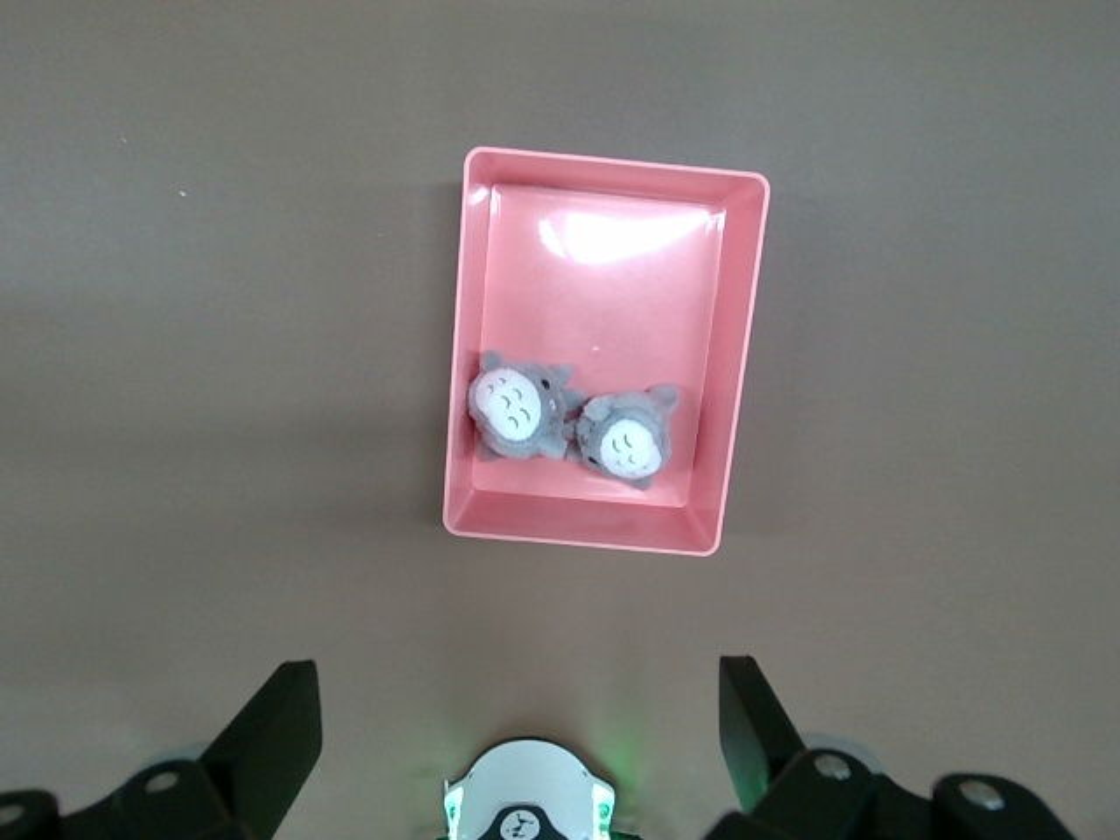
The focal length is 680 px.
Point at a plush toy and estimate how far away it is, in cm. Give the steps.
Location: (518, 401)
Opposite edges: (526, 363), (526, 457)
Apparent size = 457 - 363 = 94 px
Physical size: about 8.6 cm
Depth = focal length * physical size / apparent size = 680 * 8.6 / 94 = 62.2 cm
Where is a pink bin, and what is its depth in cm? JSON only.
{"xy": [613, 270], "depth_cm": 63.6}
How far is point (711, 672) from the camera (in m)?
0.72
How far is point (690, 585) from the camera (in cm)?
69.8
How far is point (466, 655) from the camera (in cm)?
71.7
